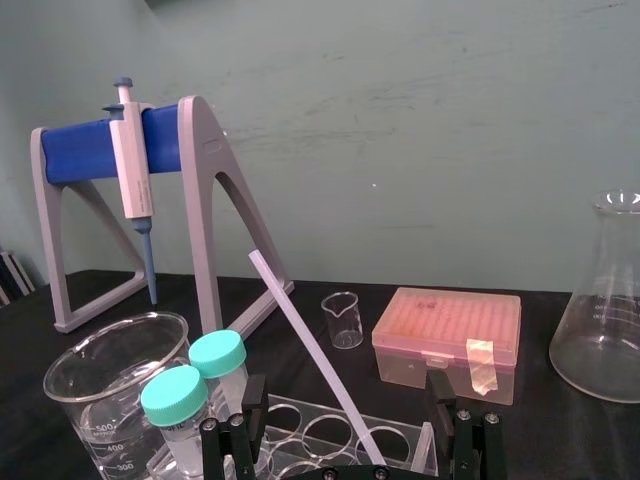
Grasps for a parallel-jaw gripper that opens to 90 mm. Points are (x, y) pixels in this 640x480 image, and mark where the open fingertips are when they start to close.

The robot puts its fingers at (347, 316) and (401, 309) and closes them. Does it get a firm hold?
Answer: No

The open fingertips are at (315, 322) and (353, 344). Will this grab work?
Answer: Yes

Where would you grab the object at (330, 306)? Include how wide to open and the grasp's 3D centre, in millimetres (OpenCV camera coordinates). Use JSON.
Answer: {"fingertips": [[317, 330], [371, 319]], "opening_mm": 60, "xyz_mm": [22, 85, 425]}

